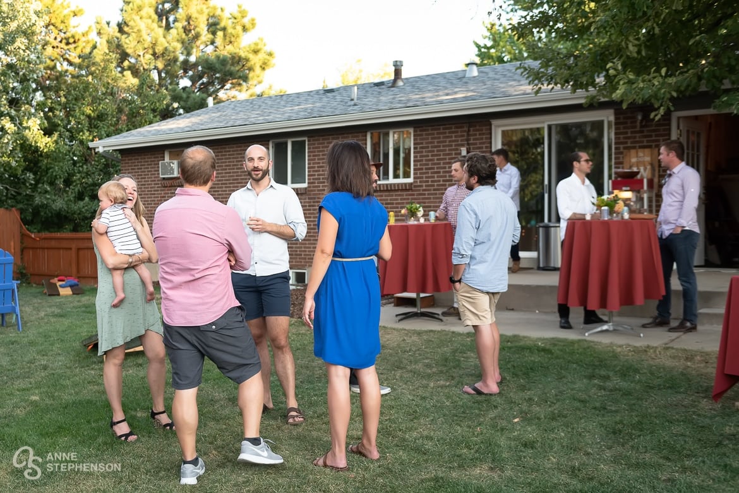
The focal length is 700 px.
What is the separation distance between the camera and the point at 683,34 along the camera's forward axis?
828 centimetres

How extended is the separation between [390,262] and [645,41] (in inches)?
159

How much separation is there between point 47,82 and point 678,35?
22.3 meters

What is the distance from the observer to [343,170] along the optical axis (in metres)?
4.01

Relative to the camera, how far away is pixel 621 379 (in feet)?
19.7

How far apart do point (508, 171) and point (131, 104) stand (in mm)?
17633

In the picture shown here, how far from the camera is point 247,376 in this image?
393cm

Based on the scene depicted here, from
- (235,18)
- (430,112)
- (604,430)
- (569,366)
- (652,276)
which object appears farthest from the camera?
(235,18)

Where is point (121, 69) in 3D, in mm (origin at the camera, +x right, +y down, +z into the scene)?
(-11551, -8240, 32719)

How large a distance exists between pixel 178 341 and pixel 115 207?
1332mm

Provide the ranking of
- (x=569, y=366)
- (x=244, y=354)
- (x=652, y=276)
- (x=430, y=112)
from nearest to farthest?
(x=244, y=354), (x=569, y=366), (x=652, y=276), (x=430, y=112)

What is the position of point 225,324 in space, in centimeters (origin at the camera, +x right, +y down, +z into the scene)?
(-79, 43, 385)

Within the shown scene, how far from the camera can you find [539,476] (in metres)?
3.95

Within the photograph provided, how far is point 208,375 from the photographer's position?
6.55 meters

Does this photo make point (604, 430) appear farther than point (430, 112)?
No

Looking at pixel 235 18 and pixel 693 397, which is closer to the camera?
pixel 693 397

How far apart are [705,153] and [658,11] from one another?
16.8 ft

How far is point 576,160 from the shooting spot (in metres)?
8.36

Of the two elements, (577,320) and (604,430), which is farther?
(577,320)

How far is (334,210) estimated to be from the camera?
3951 millimetres

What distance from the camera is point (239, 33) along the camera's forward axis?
35.4 meters

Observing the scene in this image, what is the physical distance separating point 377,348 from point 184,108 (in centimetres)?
3035

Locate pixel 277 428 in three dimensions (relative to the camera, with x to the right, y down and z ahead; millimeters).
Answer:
(-648, 1288, 4953)
